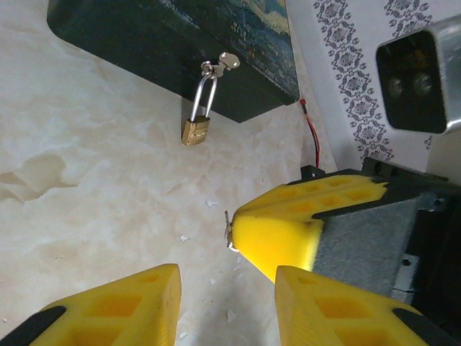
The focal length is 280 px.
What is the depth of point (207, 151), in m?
0.316
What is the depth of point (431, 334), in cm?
5.5
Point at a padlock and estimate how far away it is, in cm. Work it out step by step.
Location: (196, 129)
Edge pixels: (191, 145), (213, 70)
Apparent size = √((213 − 191)² + (145 − 70)²) = 78 px
Actual size ≈ 7.5 cm
Depth = focal length × actual size / apparent size = 280 × 7.5 / 78 = 26.9 cm
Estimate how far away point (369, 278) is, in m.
0.103
